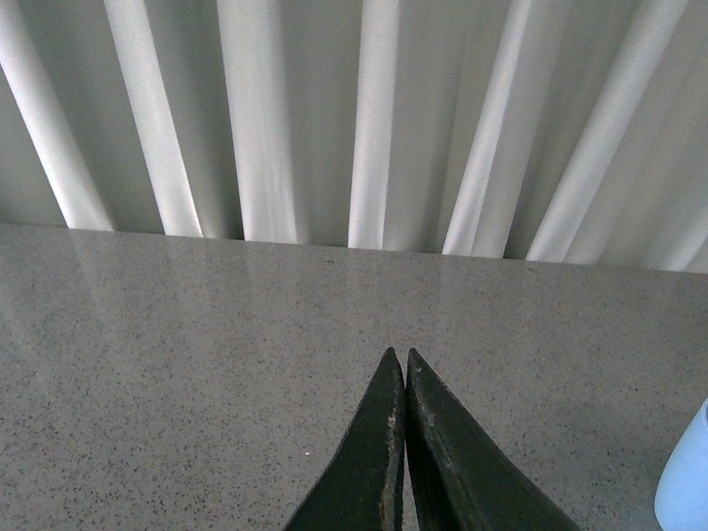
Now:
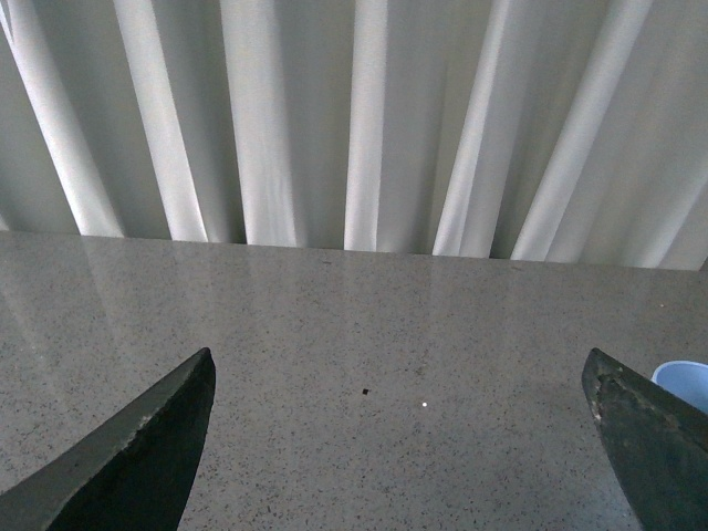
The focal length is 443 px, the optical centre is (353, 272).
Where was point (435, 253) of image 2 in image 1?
[445, 252]
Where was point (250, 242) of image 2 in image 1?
[248, 238]
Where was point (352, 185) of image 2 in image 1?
[357, 179]
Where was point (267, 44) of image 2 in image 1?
[265, 23]
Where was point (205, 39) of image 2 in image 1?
[198, 17]
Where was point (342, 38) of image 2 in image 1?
[348, 17]
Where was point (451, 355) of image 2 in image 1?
[464, 368]
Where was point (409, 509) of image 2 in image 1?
out of view
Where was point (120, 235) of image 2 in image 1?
[109, 228]
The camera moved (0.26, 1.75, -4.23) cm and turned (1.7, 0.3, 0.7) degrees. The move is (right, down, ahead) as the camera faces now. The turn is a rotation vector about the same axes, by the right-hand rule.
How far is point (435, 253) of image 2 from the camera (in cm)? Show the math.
Same point in image 1: (445, 252)
Lens distortion: small
With the camera's turn undone = (445, 252) rotated by (-1.7, -0.3, -0.7) degrees = (442, 264)
Shift in y = 264 - 253 = 11 px
Pixels from centre = 264 - 272 = -8 px
Depth = (focal length * move down - pixels from centre * move ahead) / shift = (443 * 1.75 - (-8) * (-4.23)) / 11 = (775.25 - 33.84) / 11 = 741.41 / 11 = 67.4 cm
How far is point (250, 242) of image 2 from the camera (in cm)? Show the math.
Same point in image 1: (248, 238)
Lens distortion: small
With the camera's turn undone = (248, 238) rotated by (-1.7, -0.3, -0.7) degrees = (245, 252)
Shift in y = 252 - 242 = 10 px
Pixels from centre = 252 - 272 = -20 px
Depth = (focal length * move down - pixels from centre * move ahead) / shift = (443 * 1.75 - (-20) * (-4.23)) / 10 = (775.25 - 84.6) / 10 = 690.65 / 10 = 69.1 cm
